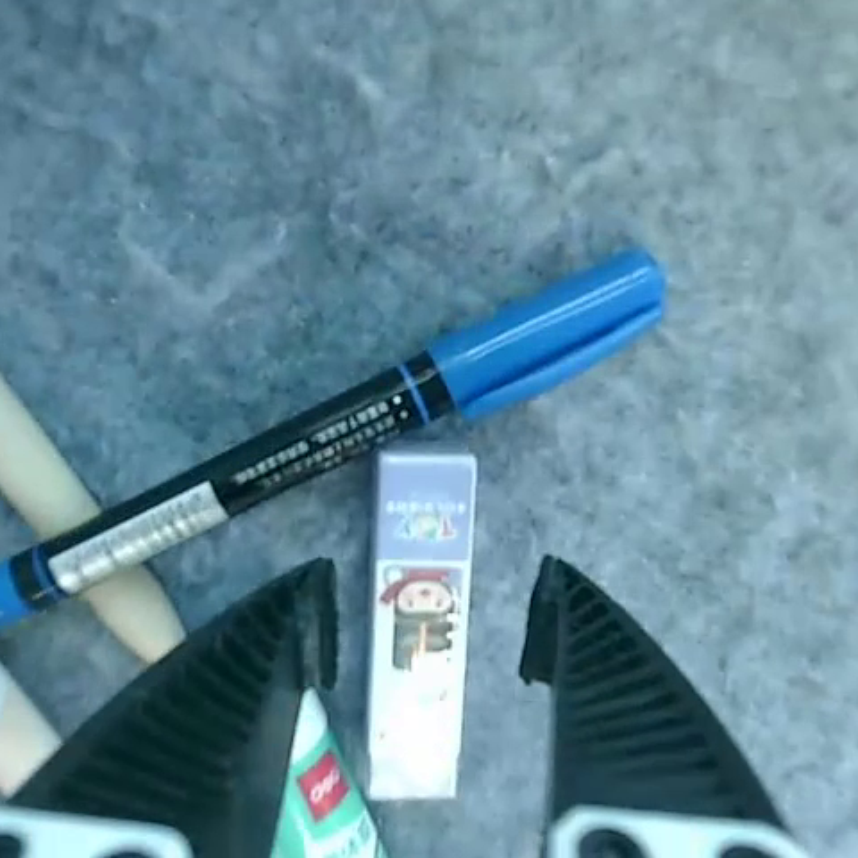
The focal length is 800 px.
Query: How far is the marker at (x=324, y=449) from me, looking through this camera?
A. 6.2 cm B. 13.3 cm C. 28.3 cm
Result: B
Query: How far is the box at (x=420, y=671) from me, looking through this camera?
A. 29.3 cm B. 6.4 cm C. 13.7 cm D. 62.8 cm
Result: C
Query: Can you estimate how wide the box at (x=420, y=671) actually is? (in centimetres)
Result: 1.6 cm
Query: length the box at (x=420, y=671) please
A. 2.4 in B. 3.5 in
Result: A
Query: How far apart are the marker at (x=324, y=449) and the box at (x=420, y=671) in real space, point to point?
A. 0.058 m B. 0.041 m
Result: B
